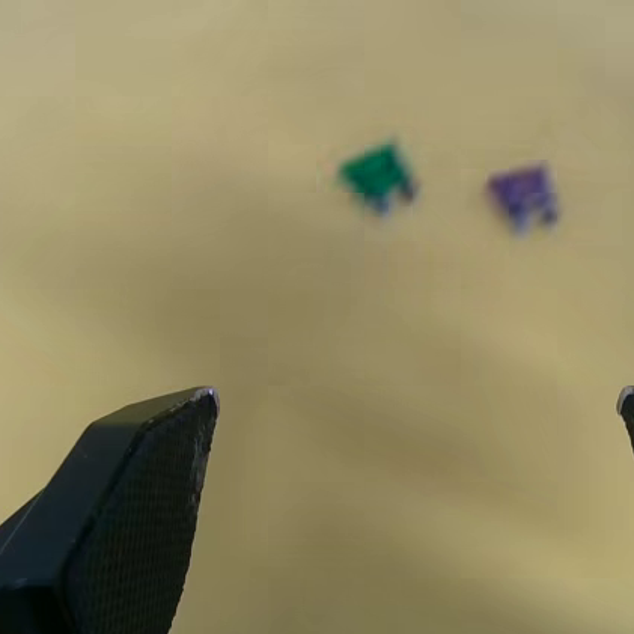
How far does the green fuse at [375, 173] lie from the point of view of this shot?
Its depth is about 18.5 centimetres.
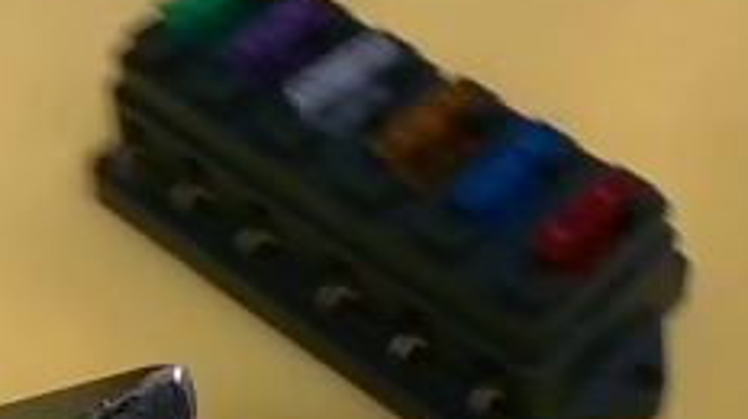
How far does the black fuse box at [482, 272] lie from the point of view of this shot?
Its depth is about 18.6 centimetres.
